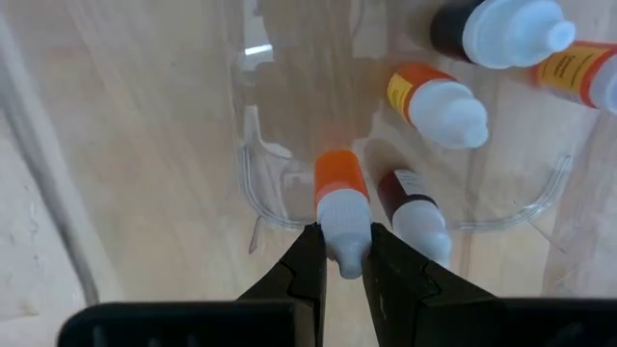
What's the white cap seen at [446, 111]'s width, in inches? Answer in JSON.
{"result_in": 0.9}
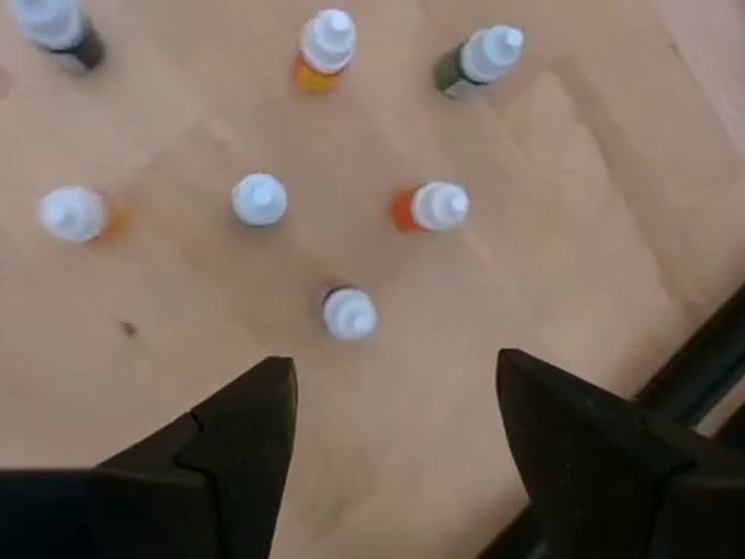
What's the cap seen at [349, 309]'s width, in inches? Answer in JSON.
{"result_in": 0.7}
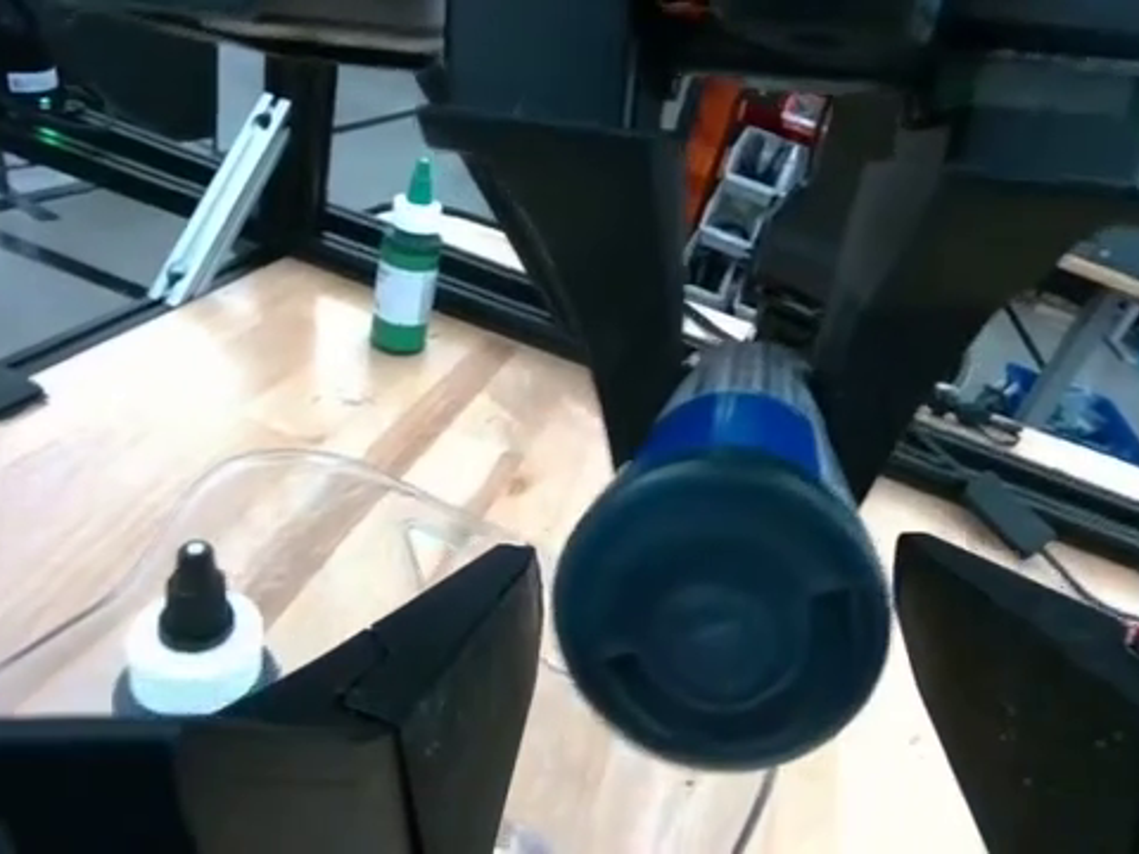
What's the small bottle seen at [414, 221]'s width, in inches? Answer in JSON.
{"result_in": 1.3}
